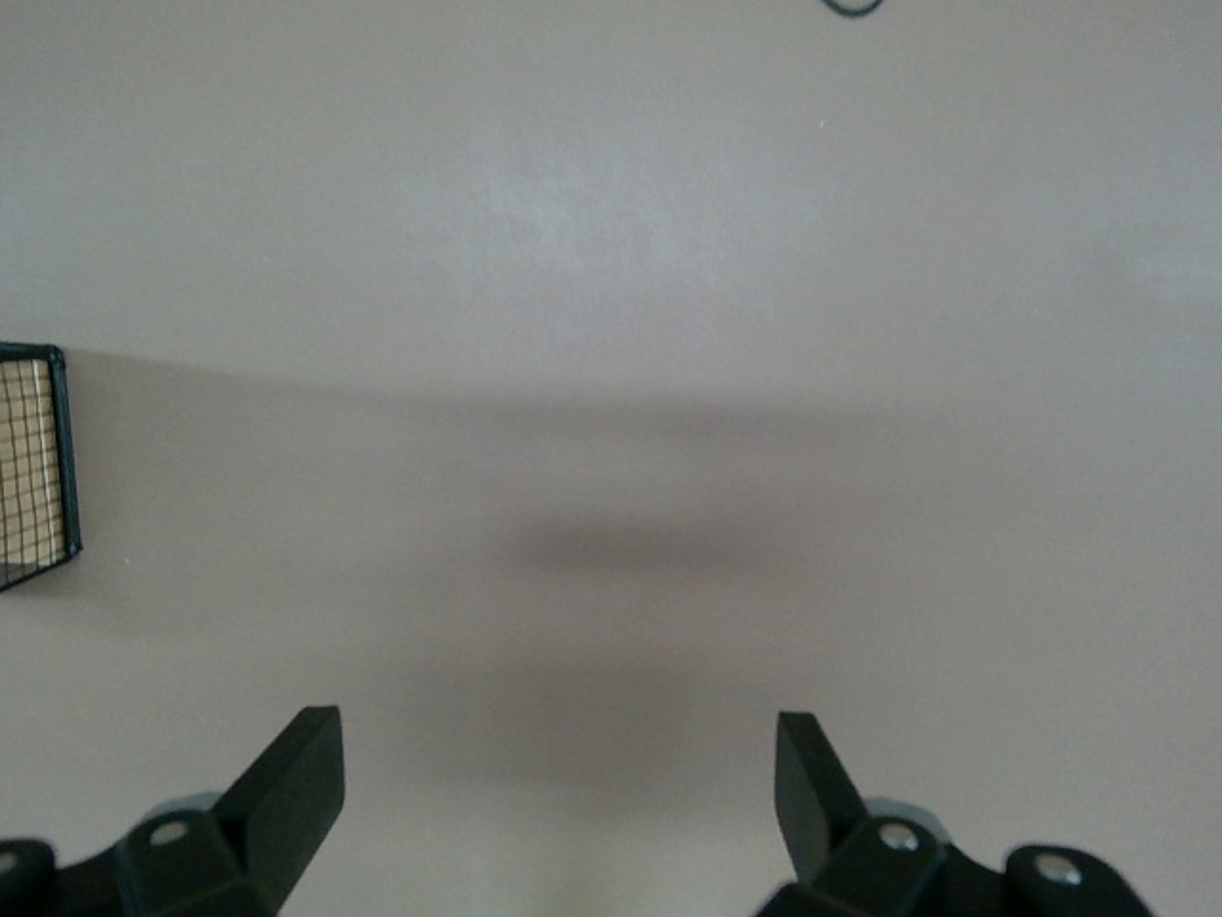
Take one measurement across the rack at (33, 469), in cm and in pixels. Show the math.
Actual size ≈ 16.5 cm
Edge pixels: (40, 344), (40, 574)
Size in the image = 574 - 344 = 230 px
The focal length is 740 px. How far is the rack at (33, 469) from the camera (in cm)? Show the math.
Distance = focal length * actual size / size in the image = 740 * 16.5 / 230 = 53.1 cm
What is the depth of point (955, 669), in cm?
57.3
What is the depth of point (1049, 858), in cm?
9.8
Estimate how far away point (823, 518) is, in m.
0.55
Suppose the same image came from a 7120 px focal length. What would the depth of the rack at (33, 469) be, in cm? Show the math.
Distance = focal length * actual size / size in the image = 7120 * 16.5 / 230 = 510.8 cm
